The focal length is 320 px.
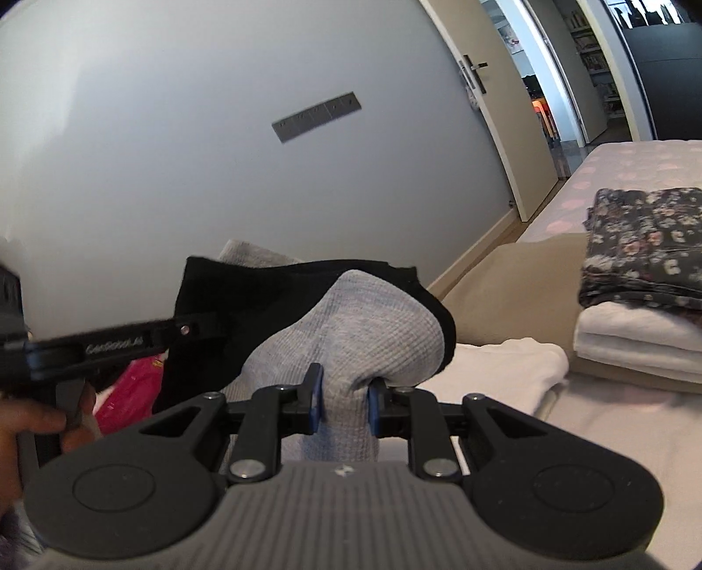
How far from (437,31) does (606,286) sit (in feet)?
5.767

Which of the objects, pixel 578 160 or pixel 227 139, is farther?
pixel 578 160

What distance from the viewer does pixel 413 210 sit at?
4.518 ft

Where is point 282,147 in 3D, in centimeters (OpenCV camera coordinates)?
(-23.2, -52.6, 109.5)

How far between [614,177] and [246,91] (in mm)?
1293

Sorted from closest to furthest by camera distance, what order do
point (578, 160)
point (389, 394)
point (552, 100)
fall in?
point (389, 394), point (578, 160), point (552, 100)

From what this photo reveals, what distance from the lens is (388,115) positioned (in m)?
1.260

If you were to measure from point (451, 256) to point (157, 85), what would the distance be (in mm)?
1472

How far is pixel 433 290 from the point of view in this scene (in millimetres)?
1478

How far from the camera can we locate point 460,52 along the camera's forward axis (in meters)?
1.317

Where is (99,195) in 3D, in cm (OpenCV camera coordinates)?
(-83.8, -32.6, 84.2)

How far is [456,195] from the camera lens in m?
1.480

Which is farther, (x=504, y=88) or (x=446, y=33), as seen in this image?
(x=504, y=88)

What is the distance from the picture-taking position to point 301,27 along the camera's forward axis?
1.026 m

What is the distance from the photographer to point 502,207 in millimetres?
1648

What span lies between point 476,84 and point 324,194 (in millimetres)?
1086

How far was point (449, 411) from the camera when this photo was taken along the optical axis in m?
0.082

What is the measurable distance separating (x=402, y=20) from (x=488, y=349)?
5.421 feet

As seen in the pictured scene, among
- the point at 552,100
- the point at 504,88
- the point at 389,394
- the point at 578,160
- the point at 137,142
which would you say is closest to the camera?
the point at 389,394

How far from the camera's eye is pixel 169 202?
95.9 centimetres

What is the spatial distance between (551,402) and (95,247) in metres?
1.260

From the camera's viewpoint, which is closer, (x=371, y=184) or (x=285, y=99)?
(x=285, y=99)

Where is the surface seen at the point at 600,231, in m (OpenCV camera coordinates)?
(0.319, -0.076, 0.313)
